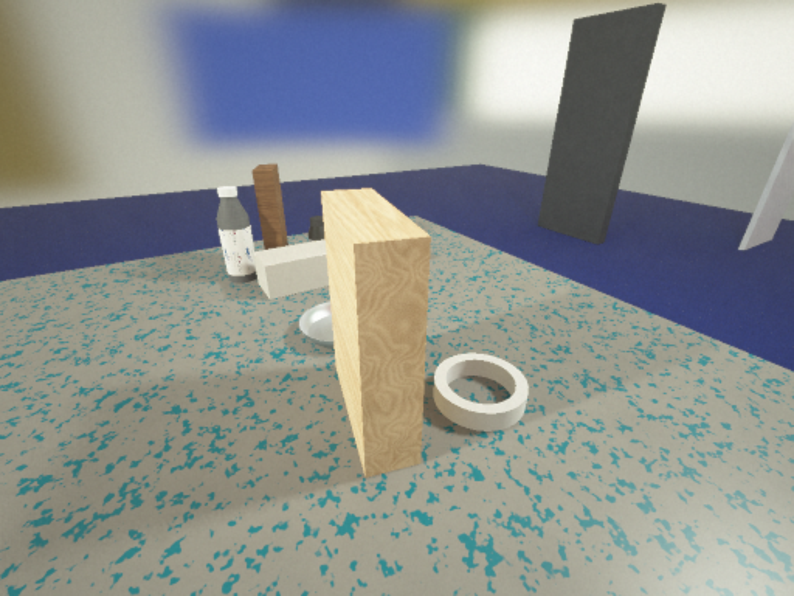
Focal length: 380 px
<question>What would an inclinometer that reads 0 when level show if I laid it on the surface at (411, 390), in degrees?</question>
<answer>90 deg</answer>
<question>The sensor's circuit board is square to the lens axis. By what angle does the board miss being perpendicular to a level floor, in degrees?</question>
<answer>27 deg</answer>
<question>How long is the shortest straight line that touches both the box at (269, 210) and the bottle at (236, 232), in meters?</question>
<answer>0.018 m</answer>
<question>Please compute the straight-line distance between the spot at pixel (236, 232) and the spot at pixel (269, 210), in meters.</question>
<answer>0.071 m</answer>
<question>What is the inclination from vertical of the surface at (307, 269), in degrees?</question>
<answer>0 deg</answer>
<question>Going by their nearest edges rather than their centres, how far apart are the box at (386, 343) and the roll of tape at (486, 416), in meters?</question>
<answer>0.043 m</answer>
